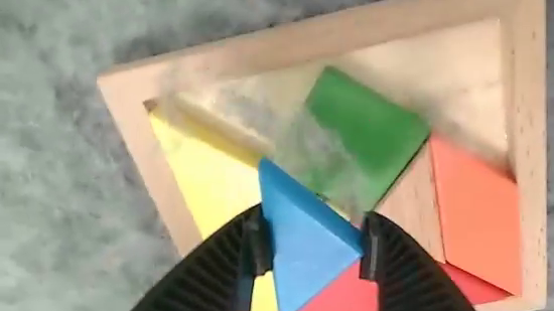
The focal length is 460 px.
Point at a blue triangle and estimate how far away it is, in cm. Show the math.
Location: (316, 244)
Edge pixels: (273, 239), (353, 227)
Apparent span = √((353 - 273)² + (239 - 227)²) = 81 px
Real span ≈ 2.1 cm
Depth = focal length · real span / apparent span = 460 · 2.1 / 81 = 11.9 cm
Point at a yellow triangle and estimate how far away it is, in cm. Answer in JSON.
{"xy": [216, 173], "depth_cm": 14.5}
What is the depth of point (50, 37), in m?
0.13
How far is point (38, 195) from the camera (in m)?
0.16
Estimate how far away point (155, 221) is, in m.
0.17
